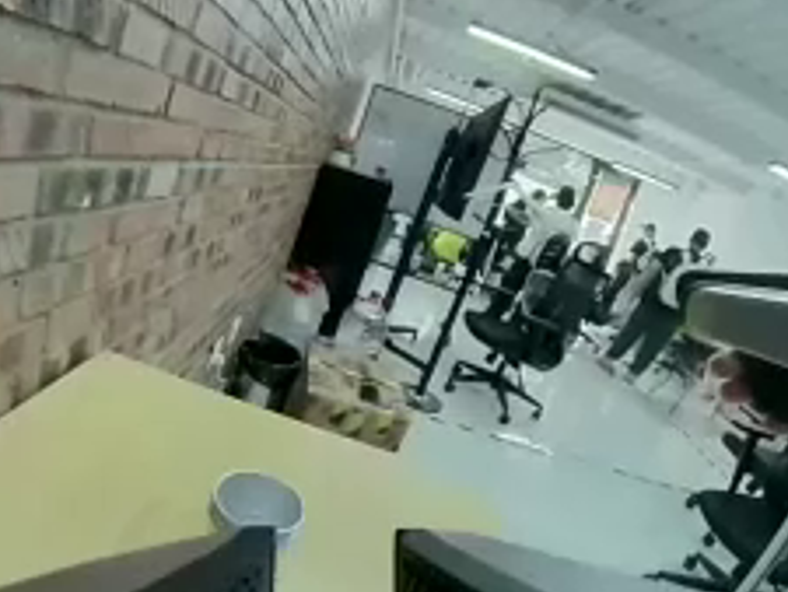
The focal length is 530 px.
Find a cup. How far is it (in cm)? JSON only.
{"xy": [257, 513], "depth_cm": 43.8}
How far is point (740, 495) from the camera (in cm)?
173.4
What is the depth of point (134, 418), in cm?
62.8
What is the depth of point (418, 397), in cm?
284.4
